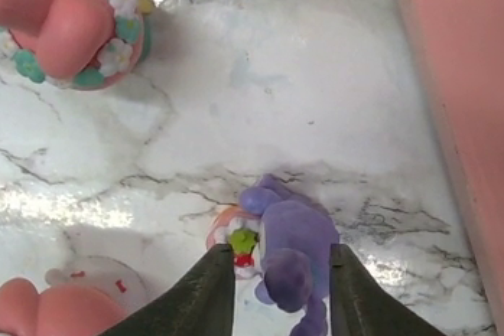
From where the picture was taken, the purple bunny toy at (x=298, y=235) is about 180 millimetres away.
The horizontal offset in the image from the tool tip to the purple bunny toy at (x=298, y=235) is 4 millimetres right.
